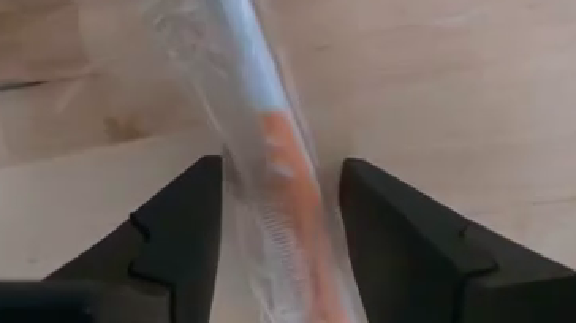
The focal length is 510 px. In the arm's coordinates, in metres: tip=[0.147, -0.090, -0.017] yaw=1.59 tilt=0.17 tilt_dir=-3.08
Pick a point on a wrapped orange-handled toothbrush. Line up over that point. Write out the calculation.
Wrapped orange-handled toothbrush: pixel (261, 143)
Going straight down, the gripper lands at: (281, 179)
Error right in the image ≈ -0.004 m
Error up in the image ≈ 0.008 m
Image right, in the arm's axes = (cos(yaw), sin(yaw)) = (cos(1.59), sin(1.59)) = (-0.019, 1.000)
Image up, in the arm's axes = (-sin(yaw), cos(yaw)) = (-1.000, -0.019)
Move = error right × image right + error up × image up = -0.004 × (-0.019, 1.000) + 0.008 × (-1.000, -0.019) = (-0.008, -0.004) m
Target = tip + move = (0.147, -0.090) + (-0.008, -0.004) = (0.139, -0.094) m
Length of the move = √((-0.008)² + (-0.004)²) = 0.009 m
Lined up to begin with (within 0.02 m)? 0.009 < 0.02, so yes
